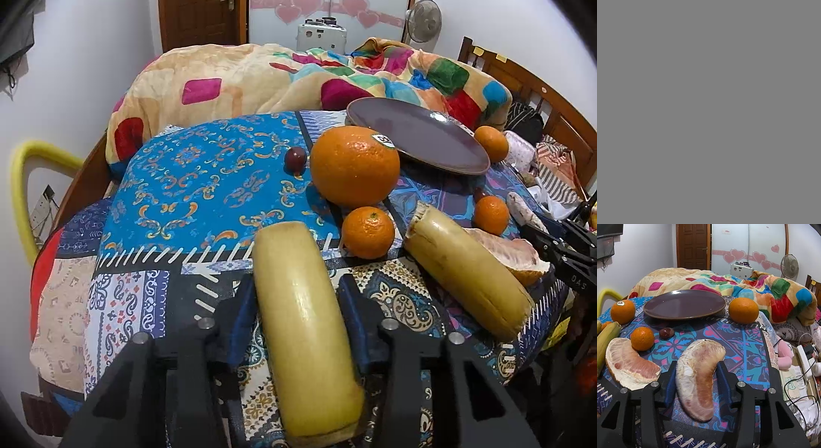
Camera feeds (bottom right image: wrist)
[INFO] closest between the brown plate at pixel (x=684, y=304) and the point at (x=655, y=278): the brown plate at pixel (x=684, y=304)
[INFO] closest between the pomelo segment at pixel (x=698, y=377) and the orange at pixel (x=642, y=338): the pomelo segment
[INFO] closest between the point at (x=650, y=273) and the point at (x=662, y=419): the point at (x=662, y=419)
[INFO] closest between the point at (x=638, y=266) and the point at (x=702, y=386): the point at (x=702, y=386)
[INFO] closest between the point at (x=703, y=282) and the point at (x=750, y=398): the point at (x=750, y=398)
